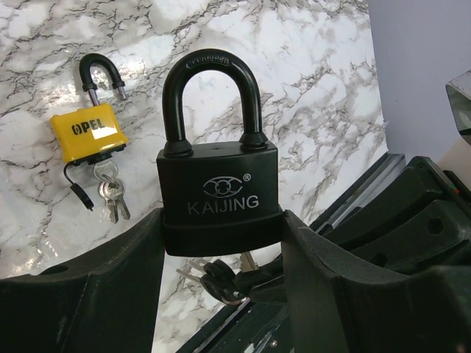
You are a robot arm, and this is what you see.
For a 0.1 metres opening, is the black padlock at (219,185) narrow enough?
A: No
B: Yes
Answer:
B
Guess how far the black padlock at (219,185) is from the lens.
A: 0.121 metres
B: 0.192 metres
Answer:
A
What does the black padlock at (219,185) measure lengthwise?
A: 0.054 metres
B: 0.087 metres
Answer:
B
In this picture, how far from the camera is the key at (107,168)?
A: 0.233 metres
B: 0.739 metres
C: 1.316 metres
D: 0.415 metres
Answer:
A
